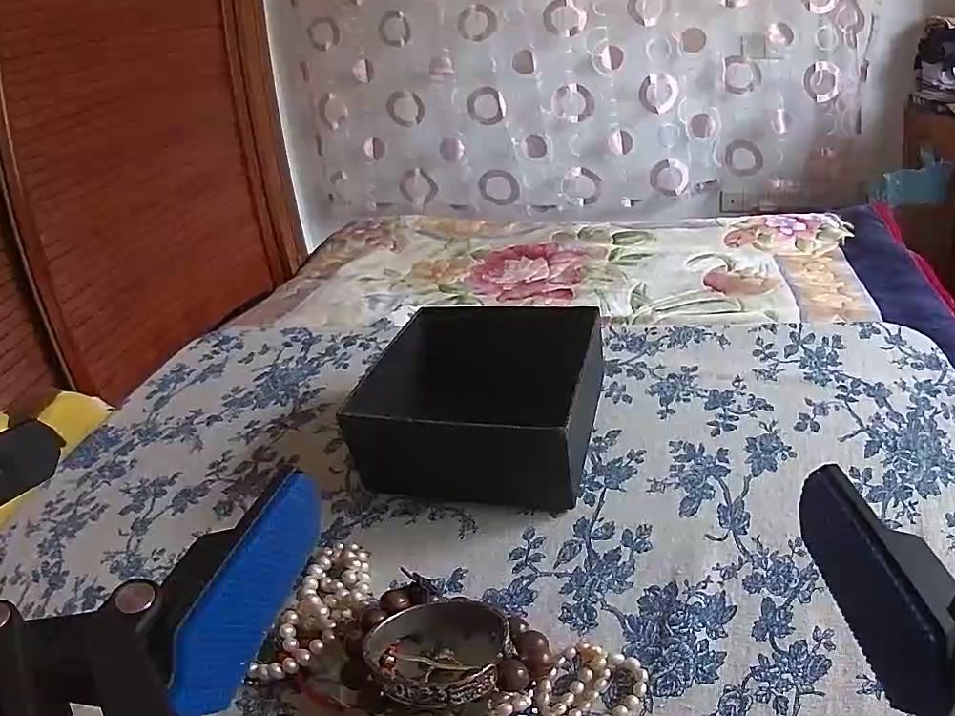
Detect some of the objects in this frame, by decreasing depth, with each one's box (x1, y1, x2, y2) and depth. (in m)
1. floral quilt: [234, 214, 879, 328]; 1.223 m
2. black box: [338, 306, 603, 513]; 0.388 m

